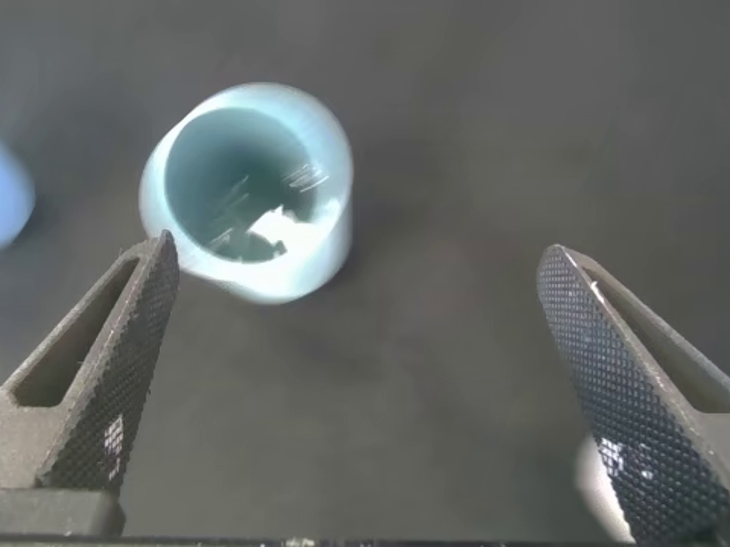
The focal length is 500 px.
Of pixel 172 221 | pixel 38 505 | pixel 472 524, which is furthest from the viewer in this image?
pixel 472 524

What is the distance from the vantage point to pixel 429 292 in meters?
0.27

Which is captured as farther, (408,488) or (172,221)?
(408,488)

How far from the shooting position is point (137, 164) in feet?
0.93

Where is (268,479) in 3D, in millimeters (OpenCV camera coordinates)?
(-50, 107, 251)

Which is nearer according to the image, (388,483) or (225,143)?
(225,143)

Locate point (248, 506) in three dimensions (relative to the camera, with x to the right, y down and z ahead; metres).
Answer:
(-0.060, 0.121, 0.249)

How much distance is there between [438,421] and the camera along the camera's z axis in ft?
0.85

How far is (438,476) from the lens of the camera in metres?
0.25

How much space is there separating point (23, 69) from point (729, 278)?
0.43 m

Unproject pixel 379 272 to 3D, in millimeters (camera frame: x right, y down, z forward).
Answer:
(7, 0, 272)

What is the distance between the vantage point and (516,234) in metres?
0.28

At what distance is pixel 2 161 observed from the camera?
0.26 metres

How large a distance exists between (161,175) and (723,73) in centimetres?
31.1

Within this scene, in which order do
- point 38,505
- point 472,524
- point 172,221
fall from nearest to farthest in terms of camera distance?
point 38,505 < point 172,221 < point 472,524

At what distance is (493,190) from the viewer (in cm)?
28.1

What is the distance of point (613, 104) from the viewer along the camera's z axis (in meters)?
0.29

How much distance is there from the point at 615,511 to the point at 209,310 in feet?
0.76

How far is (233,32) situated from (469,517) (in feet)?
1.01

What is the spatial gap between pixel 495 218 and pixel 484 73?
0.09m

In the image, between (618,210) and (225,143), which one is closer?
(225,143)

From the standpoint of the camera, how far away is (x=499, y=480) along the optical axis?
0.831 feet

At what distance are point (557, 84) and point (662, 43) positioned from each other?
66 millimetres
